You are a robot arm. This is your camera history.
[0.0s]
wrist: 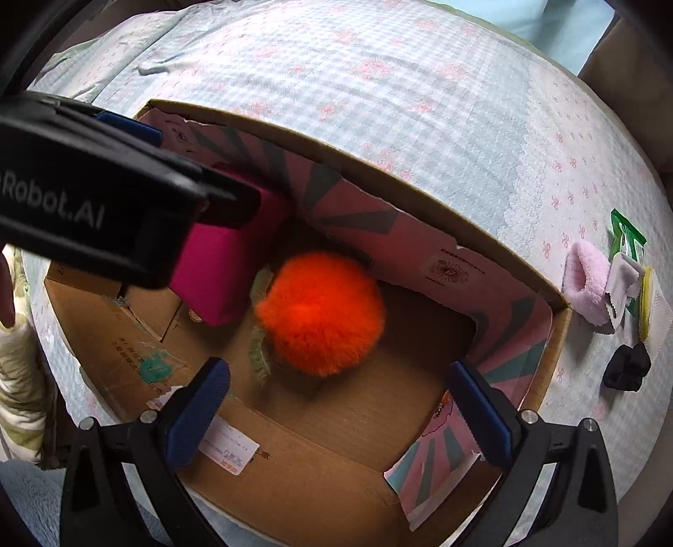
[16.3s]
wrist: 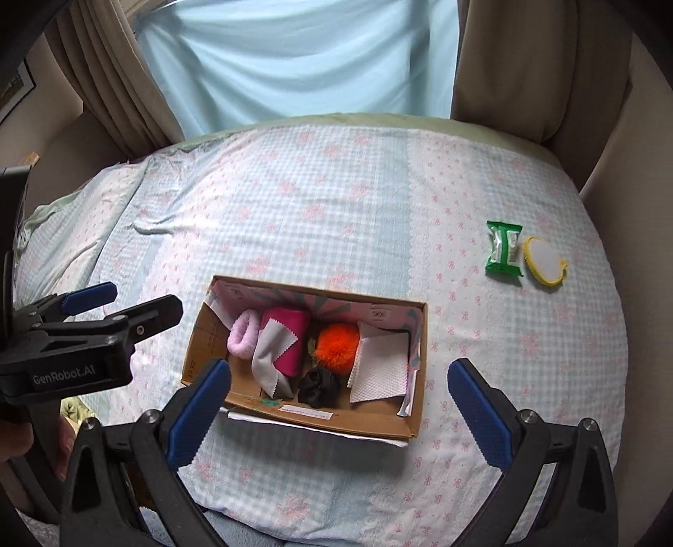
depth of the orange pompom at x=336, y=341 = 0.349 meters
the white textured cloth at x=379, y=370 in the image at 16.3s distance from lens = 0.373 meters
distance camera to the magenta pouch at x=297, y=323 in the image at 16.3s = 0.365 meters
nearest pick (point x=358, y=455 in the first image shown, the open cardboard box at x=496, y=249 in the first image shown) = the open cardboard box at x=496, y=249 in the first image shown
